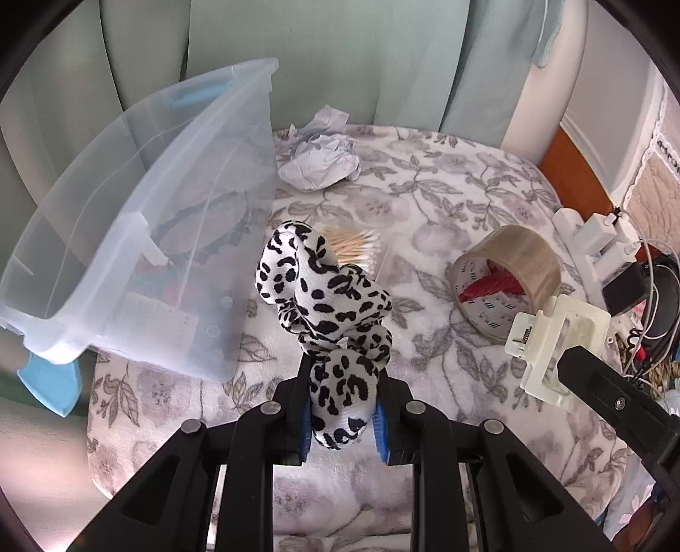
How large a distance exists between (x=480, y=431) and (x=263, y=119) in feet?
0.91

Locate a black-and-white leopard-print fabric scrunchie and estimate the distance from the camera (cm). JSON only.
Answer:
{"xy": [325, 306], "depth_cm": 8.6}

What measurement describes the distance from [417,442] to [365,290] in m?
0.06

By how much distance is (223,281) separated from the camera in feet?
0.58

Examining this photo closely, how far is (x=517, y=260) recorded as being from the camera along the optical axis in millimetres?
143

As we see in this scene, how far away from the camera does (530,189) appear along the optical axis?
1.005 ft

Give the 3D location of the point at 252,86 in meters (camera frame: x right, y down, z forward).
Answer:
(-0.061, -0.144, 0.134)

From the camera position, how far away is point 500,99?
0.877 ft

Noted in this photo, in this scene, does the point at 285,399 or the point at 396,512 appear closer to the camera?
the point at 285,399

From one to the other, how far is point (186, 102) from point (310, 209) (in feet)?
0.70

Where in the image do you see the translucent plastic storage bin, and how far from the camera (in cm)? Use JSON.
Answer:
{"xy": [140, 238], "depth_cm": 6.7}

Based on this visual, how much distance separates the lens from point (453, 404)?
17.8 cm

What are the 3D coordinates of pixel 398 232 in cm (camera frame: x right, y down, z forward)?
(6.3, -6.2, 26.0)

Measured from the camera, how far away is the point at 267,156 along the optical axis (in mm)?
245

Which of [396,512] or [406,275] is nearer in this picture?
[396,512]

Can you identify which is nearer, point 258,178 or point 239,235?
point 239,235

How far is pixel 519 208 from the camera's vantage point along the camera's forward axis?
281 mm

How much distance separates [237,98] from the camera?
11.8cm

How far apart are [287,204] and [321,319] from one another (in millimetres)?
236
